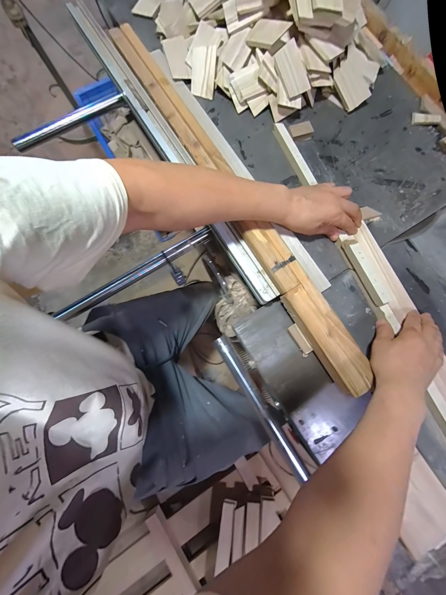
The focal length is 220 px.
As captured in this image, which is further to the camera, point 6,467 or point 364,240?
point 364,240

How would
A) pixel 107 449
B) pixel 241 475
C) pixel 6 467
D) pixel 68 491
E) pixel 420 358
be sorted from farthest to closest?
pixel 241 475, pixel 420 358, pixel 107 449, pixel 68 491, pixel 6 467

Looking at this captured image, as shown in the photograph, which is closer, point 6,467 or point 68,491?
point 6,467

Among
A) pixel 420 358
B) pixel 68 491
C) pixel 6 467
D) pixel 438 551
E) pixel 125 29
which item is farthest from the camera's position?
pixel 125 29

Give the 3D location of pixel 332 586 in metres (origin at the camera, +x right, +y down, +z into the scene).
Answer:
(0.092, 0.241, 0.184)

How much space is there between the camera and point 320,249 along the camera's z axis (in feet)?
1.439

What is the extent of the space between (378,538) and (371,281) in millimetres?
342

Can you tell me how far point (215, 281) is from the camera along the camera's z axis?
2.203 ft

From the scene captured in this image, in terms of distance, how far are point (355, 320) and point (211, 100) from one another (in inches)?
22.44

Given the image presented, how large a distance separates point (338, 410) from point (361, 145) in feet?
1.821

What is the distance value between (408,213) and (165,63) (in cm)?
62.0

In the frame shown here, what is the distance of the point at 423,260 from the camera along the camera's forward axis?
1.432 ft

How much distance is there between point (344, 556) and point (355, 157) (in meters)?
0.632

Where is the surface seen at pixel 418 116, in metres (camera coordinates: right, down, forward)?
(0.432, -0.400, 0.486)

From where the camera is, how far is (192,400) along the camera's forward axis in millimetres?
524

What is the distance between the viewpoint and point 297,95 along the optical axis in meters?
0.452

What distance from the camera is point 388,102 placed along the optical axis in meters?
0.500

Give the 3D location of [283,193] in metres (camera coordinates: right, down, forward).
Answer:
(0.099, -0.171, 0.362)

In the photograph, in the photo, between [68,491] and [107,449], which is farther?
[107,449]

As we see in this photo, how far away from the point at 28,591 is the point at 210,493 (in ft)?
3.384

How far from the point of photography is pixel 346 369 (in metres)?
0.363

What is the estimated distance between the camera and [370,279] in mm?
398

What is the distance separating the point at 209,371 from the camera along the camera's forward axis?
1183mm
